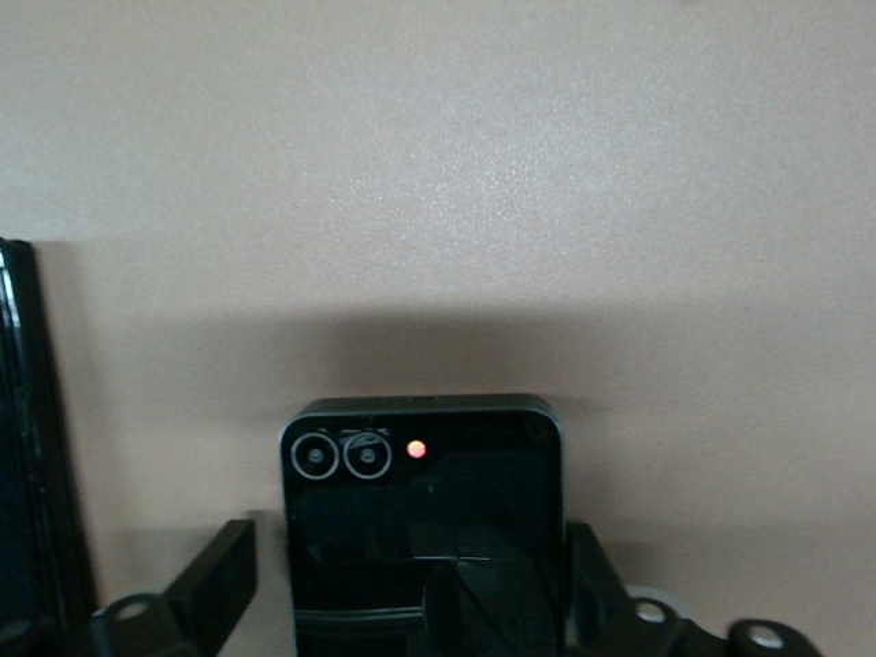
To aim at the small squarish black phone, where should the TCP go, across and up or down in millimeters? Answer in JSON. Positive means right and up.

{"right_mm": 6, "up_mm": 25}

